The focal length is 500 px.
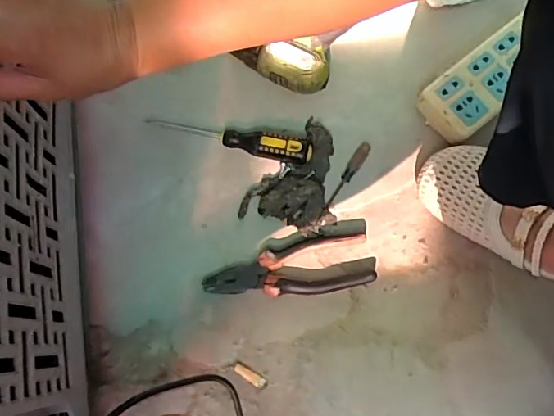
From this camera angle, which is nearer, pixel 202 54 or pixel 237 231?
pixel 202 54

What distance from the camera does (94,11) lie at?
0.332m

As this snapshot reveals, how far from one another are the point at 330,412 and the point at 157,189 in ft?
1.054

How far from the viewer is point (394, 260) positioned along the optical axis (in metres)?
0.595

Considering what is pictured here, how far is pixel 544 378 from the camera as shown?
562 mm

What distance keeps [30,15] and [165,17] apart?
85 millimetres

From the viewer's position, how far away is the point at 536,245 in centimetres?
52.2

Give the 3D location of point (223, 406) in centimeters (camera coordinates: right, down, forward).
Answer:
(-6.0, 22.0, 55.7)

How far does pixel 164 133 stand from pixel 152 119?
2.3 centimetres

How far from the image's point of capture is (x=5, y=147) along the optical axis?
1.271 feet

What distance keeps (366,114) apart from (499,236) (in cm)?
21.6

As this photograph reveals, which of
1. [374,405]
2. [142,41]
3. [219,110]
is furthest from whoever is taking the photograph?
[219,110]

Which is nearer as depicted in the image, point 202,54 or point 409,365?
point 202,54

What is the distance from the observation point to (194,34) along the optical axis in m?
0.351

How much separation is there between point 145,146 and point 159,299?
182 millimetres

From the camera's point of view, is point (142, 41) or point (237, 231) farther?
point (237, 231)

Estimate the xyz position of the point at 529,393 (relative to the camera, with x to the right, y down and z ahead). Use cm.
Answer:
(28.2, 20.7, 56.0)

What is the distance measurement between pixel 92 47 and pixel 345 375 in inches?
16.75

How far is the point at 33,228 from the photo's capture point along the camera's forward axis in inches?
16.25

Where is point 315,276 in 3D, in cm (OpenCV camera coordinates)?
(4.5, 8.0, 58.5)

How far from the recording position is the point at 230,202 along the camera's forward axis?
0.604 m

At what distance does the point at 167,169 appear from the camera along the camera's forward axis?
603mm

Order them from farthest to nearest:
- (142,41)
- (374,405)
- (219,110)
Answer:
(219,110) > (374,405) > (142,41)
